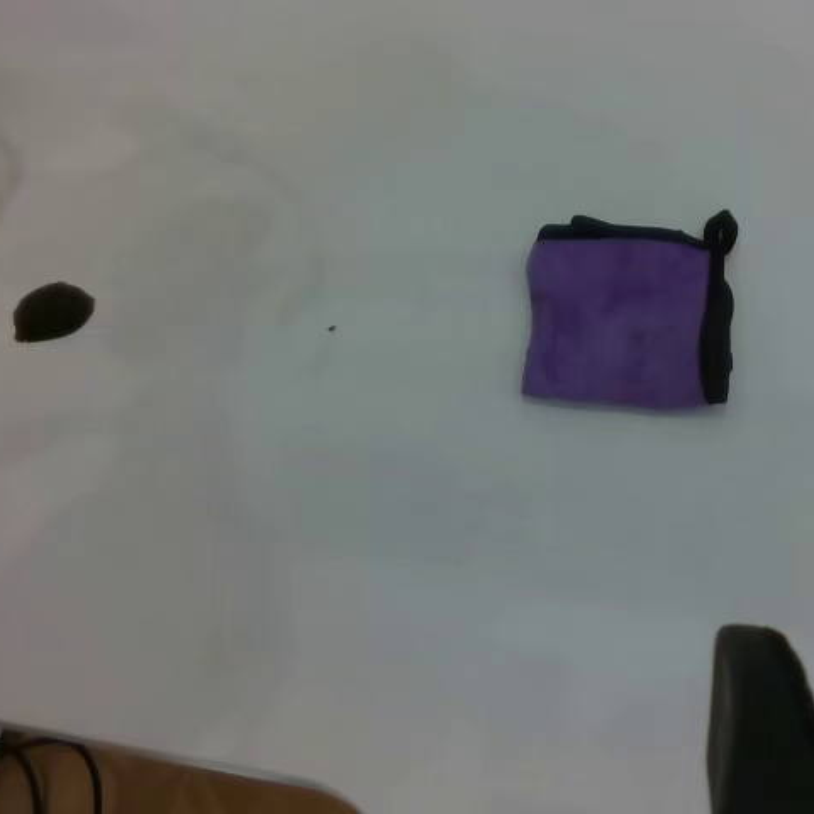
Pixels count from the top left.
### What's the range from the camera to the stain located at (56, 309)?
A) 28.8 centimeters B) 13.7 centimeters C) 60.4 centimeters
C) 60.4 centimeters

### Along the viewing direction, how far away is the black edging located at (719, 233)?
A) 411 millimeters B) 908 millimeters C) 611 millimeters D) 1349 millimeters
C) 611 millimeters

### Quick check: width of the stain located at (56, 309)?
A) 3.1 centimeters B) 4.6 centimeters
B) 4.6 centimeters

